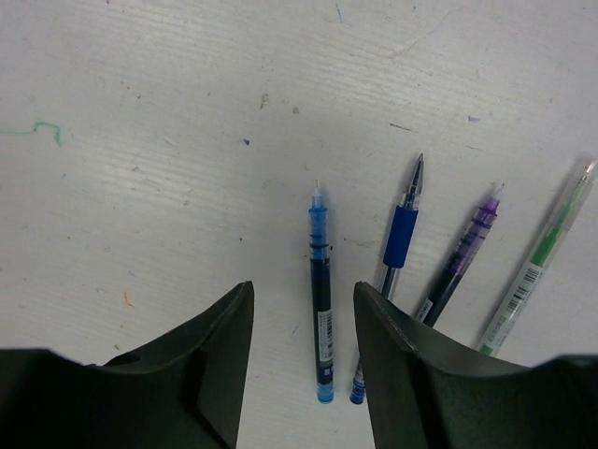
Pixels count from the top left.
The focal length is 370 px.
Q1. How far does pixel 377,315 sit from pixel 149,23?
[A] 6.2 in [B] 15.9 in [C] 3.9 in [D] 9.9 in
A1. A

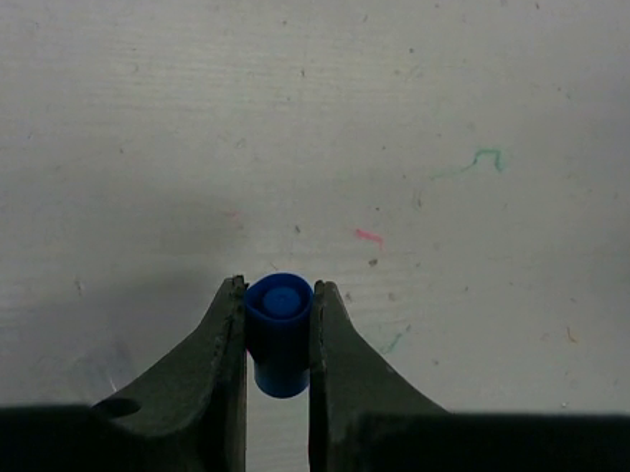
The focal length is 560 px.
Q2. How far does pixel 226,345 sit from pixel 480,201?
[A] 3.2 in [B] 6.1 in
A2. B

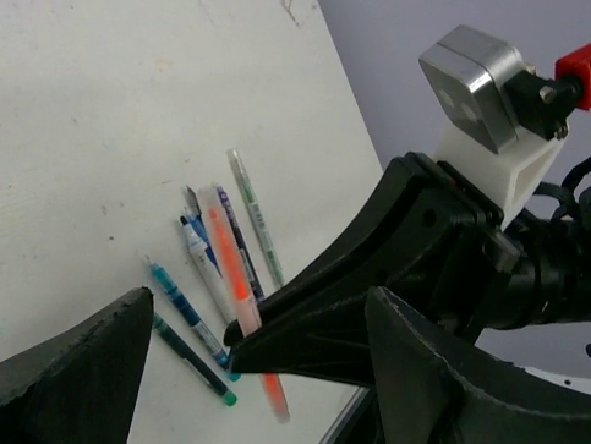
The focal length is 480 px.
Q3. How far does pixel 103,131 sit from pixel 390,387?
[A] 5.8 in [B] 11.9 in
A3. B

